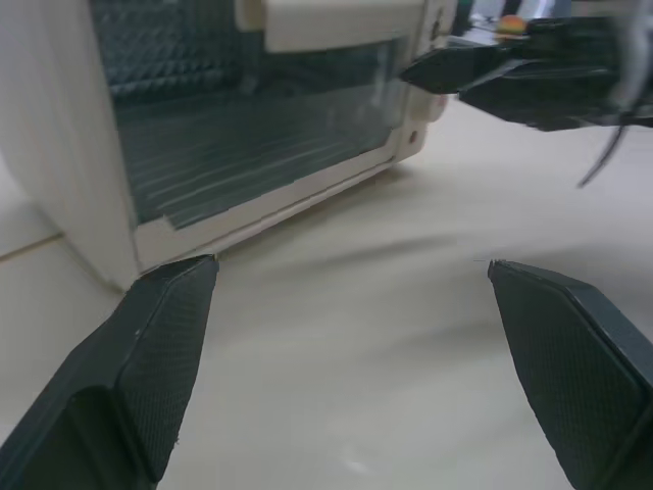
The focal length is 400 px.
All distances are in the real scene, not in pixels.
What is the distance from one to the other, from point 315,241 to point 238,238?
0.216ft

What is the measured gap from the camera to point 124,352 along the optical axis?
0.199ft

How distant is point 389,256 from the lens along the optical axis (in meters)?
0.299

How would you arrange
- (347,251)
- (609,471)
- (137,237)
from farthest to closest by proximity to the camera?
(347,251) > (137,237) > (609,471)

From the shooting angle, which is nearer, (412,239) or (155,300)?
(155,300)

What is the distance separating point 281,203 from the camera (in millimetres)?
278

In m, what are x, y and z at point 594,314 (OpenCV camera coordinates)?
(0.046, 0.012, 0.068)

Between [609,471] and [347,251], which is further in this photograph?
[347,251]

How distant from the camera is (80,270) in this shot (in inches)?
10.01

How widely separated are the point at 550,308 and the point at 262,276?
0.211 m

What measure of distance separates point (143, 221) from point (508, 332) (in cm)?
18.0

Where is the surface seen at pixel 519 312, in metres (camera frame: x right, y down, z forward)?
(0.043, 0.015, 0.088)

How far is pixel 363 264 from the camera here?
11.36 inches

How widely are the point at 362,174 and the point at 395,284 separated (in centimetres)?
10.6

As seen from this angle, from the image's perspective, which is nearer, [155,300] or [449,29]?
[155,300]

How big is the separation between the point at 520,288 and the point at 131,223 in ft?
0.587

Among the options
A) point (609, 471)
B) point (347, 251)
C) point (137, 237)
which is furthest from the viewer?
point (347, 251)

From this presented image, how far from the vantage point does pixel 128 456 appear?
0.063 meters

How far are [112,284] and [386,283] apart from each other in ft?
0.567

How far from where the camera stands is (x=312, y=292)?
0.261 metres

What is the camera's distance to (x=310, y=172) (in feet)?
0.951

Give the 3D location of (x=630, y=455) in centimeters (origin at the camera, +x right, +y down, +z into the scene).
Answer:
(4.5, 3.1, 5.9)

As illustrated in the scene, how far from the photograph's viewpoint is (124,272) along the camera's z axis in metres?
0.215
